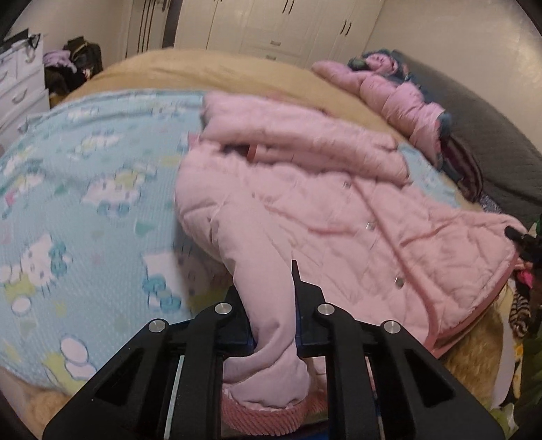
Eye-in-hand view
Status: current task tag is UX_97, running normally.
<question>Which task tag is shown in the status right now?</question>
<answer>UX_97</answer>
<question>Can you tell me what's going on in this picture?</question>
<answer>A pink garment is spread out on a patterned light blue cloth over a tan covering, with black gripper fingers reaching in from the bottom edge and another gripper at the right.</answer>
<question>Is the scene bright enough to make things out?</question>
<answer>Yes, the scene is well lit and fairly clear.</answer>
<question>how much farther is point 432,138 compared to point 113,333</question>
<answer>22.0 inches</answer>
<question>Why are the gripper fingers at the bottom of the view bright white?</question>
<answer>They aren't white; those gripper fingers are black.</answer>
<question>What's the range from the camera to the pink quilted jacket near 309,203?</question>
<answer>11.2 inches</answer>
<question>How far into the scene is the tan blanket near 204,70, counting from the camera?</question>
<answer>28.8 inches</answer>
<question>Could you tell me how far apart the pink quilted jacket near 309,203 and the tan blanket near 204,70 really are?</question>
<answer>32.8 inches</answer>
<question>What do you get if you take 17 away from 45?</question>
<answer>28</answer>
